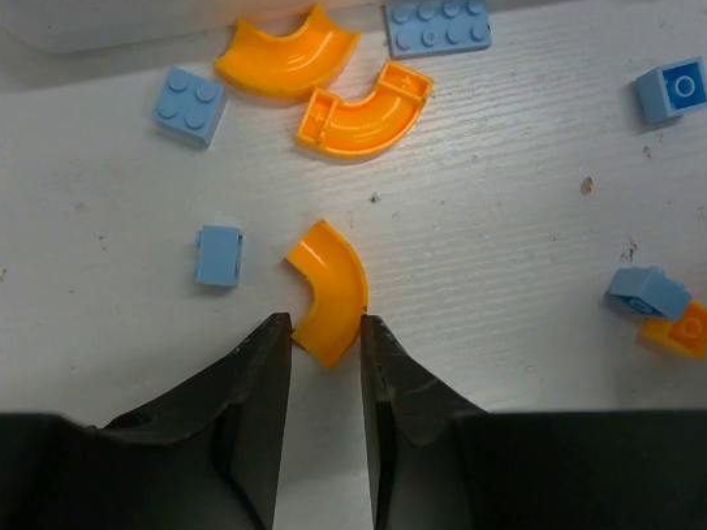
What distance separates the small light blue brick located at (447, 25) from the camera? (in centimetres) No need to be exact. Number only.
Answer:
16
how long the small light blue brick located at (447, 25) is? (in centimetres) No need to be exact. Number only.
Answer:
3
